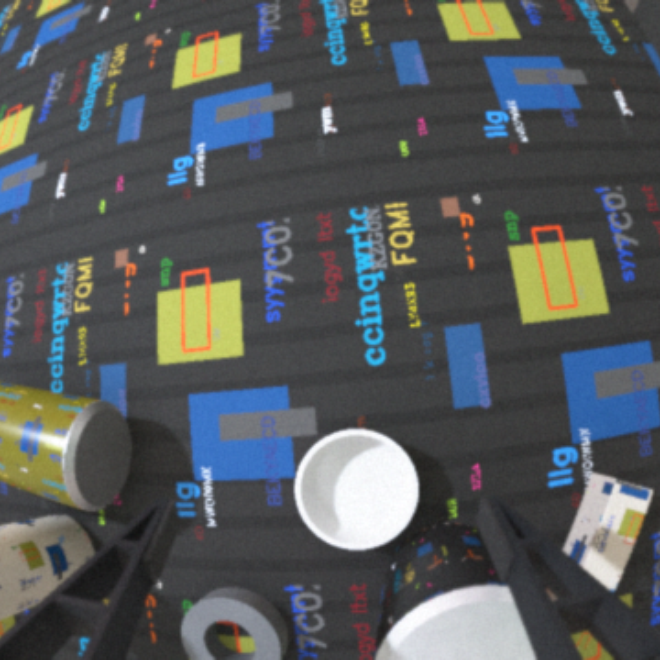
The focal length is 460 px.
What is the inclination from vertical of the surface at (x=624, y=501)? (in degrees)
approximately 90°

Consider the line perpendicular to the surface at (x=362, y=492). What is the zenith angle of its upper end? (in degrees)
approximately 0°

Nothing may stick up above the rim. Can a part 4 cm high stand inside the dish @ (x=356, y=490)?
nope

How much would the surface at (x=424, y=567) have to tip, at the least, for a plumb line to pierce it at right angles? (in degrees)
approximately 90°

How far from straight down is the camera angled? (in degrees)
approximately 14°

